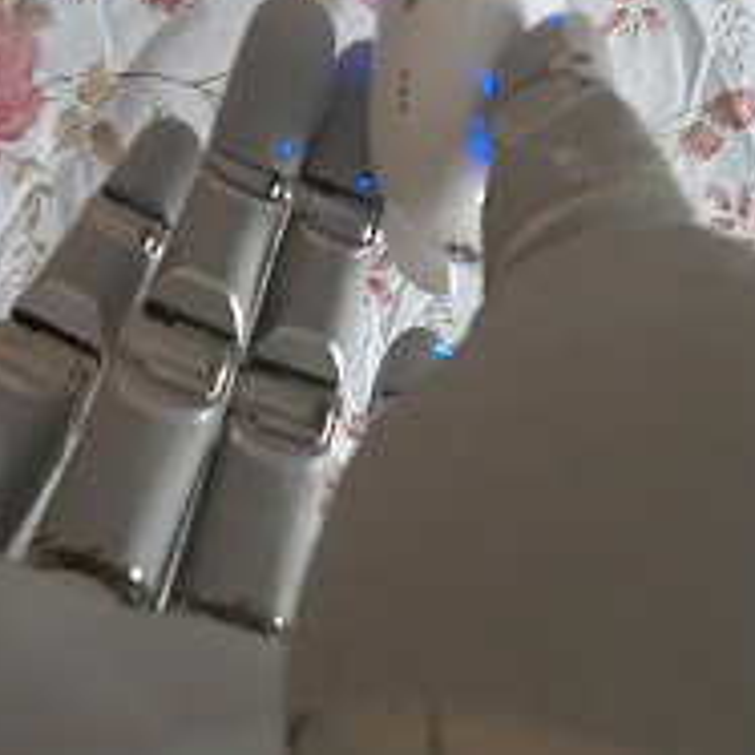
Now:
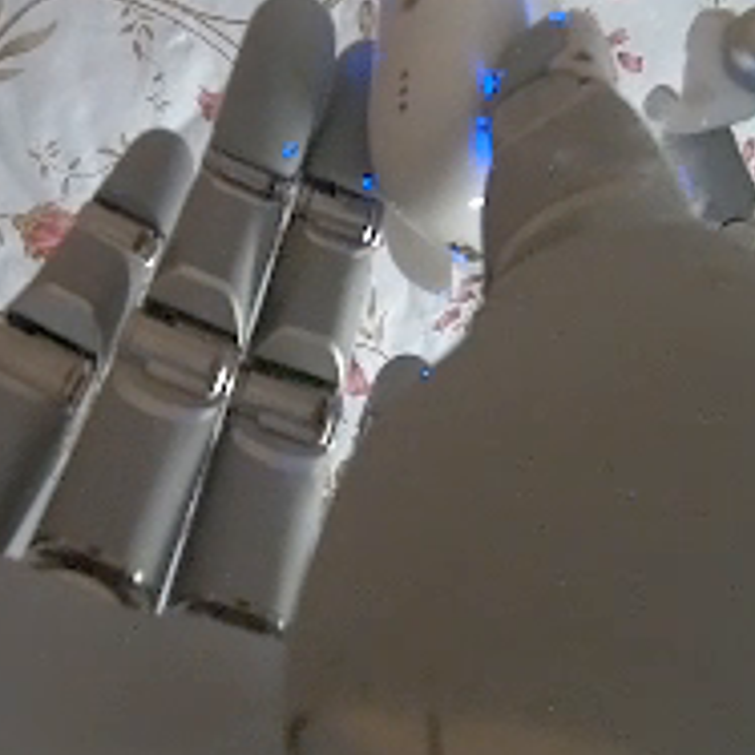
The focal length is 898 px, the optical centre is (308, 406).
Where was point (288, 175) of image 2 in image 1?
moved
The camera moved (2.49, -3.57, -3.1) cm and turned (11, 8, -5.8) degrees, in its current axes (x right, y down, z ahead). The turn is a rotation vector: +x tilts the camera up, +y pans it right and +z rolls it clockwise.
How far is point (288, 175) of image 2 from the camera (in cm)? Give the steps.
In image 1: it moved, so can't triangulate
Depth: about 14.2 cm
